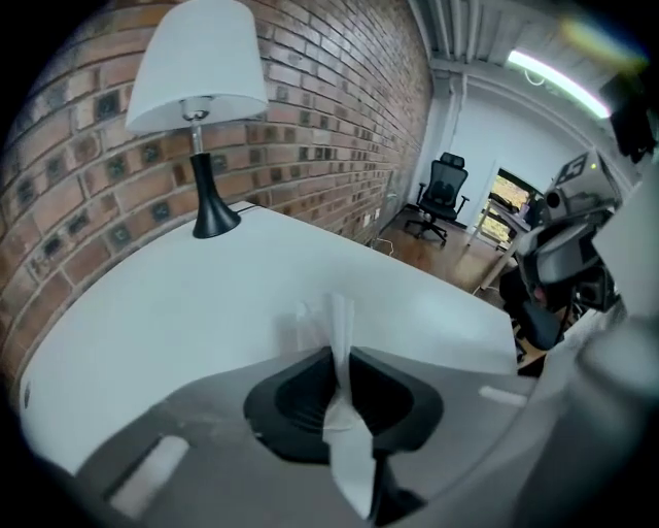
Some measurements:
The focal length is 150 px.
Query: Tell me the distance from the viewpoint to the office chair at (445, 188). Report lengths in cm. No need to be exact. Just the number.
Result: 165
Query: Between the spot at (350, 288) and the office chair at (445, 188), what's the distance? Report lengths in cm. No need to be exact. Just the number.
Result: 234
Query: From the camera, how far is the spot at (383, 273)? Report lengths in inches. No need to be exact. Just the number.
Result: 7
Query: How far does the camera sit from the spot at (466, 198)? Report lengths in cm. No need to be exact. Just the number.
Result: 141
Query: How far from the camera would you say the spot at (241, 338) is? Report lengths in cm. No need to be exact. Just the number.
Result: 11
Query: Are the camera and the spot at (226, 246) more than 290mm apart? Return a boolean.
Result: False
